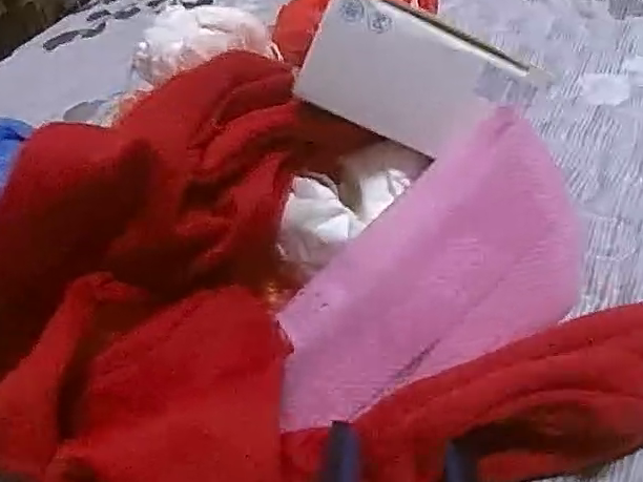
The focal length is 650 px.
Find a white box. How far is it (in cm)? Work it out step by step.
Pixel: (396, 70)
Opposite edges: (384, 137), (440, 20)
Apparent span = sqrt((440 - 384)^2 + (137 - 20)^2) = 130 px
True span: about 3.1 cm
Distance = focal length * true span / apparent span = 650 * 3.1 / 130 = 15.5 cm
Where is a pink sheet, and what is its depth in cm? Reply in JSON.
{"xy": [449, 249], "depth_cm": 13.5}
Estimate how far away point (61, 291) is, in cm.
13.9
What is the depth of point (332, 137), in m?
0.156
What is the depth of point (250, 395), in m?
0.130
